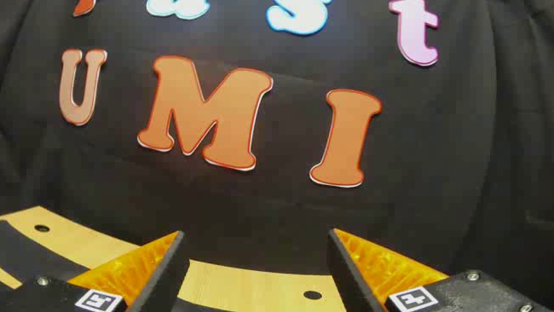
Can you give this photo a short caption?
Colorful letters on a black cloth backdrop

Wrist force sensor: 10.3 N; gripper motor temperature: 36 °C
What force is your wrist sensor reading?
My wrist force sensor is reading 10.3 N.

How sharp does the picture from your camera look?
It looks a little soft and grainy, though the large shapes are still clear.

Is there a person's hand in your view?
No, none is visible.

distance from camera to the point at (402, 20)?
Around 76.3 centimetres.

